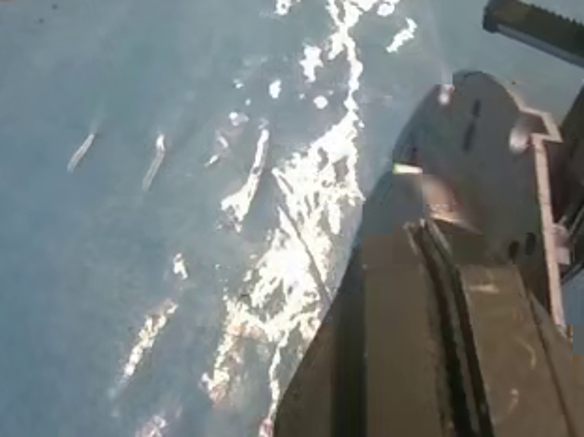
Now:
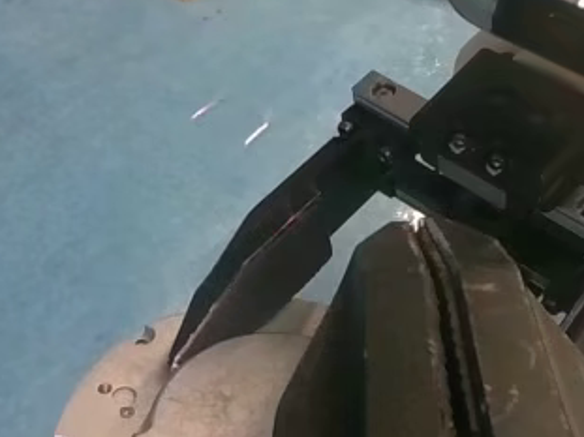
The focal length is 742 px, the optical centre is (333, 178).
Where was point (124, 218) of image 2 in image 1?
[27, 345]
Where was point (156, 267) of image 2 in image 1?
[91, 405]
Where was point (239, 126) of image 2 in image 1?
[129, 165]
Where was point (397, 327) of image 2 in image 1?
on the gripper
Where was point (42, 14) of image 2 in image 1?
out of view
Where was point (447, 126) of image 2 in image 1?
moved
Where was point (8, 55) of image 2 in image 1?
out of view
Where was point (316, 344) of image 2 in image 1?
on the gripper
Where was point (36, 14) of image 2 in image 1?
out of view
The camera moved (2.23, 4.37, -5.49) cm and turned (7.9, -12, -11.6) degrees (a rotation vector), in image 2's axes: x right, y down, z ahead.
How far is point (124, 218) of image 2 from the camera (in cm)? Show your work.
In image 1: (27, 345)
Lens distortion: small
Without the rotation = (27, 345) rotated by (-7.9, 12, 11.6) degrees = (153, 392)
Disparity in y = 392 - 218 = 174 px
Pixels from centre = 392 - 178 = 214 px
Depth = (focal length × move down - pixels from centre × move ahead) / disparity = (742 × 4.37 - 214 × (-5.49)) / 174 = (3242.54 - (-1174.86)) / 174 = 4417.4 / 174 = 25.4 cm
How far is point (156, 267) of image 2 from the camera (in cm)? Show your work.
In image 1: (91, 405)
Lens distortion: small
Without the rotation = (91, 405) rotated by (-7.9, 12, 11.6) degrees = (196, 468)
Disparity in y = 468 - 267 = 201 px
Pixels from centre = 468 - 178 = 290 px
Depth = (focal length × move down - pixels from centre × move ahead) / disparity = (742 × 4.37 - 290 × (-5.49)) / 201 = (3242.54 - (-1592.1)) / 201 = 4834.64 / 201 = 24.1 cm
